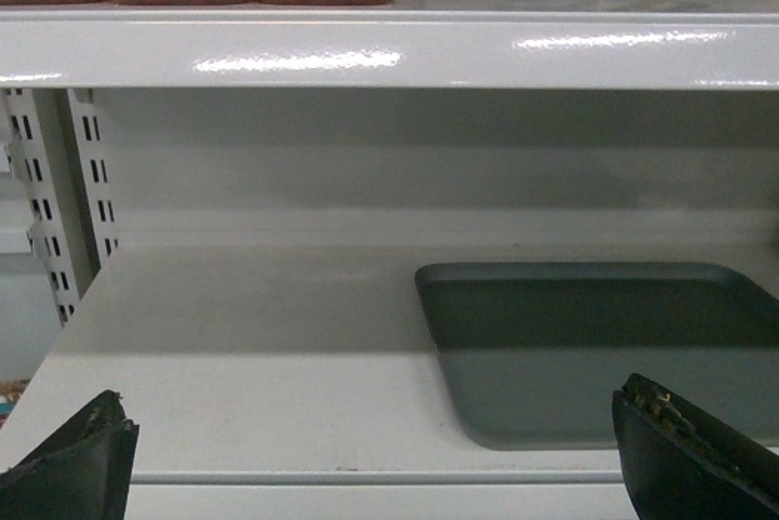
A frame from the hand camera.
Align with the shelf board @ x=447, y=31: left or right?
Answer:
right
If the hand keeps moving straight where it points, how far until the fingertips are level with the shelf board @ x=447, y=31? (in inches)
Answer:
7.4
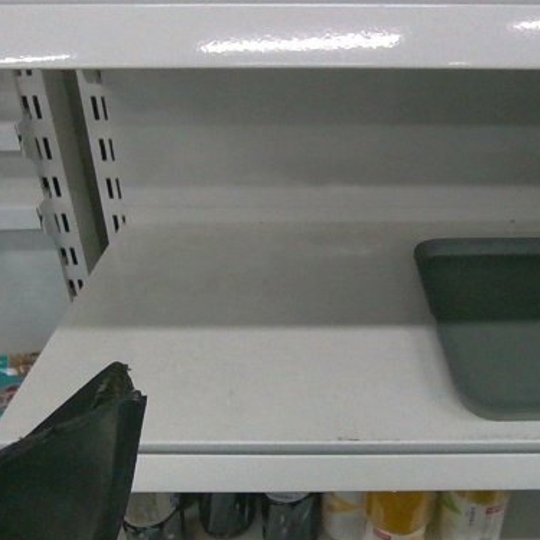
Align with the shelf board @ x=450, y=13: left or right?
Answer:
right
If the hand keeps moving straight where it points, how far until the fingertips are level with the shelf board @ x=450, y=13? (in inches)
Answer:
7.4
